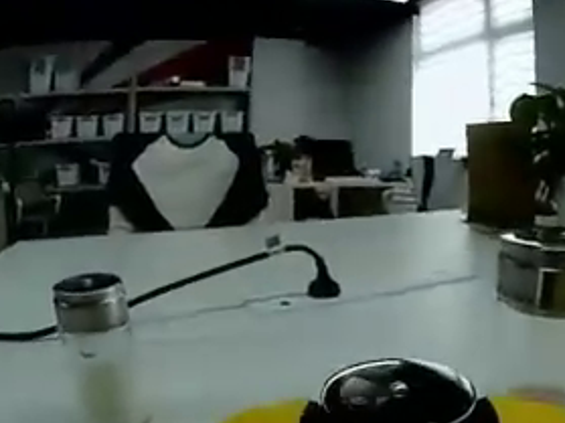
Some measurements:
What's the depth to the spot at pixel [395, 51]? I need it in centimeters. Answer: 425.4 centimeters, roughly.
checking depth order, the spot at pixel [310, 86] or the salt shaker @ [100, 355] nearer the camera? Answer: The salt shaker @ [100, 355] is nearer.
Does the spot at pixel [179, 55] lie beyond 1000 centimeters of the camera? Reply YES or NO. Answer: NO
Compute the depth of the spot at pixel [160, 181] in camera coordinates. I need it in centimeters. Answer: Roughly 118.8 centimeters.
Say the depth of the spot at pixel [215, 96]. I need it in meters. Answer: The camera is 4.753 meters from the spot at pixel [215, 96].
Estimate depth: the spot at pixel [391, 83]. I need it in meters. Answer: Close to 4.354 meters.
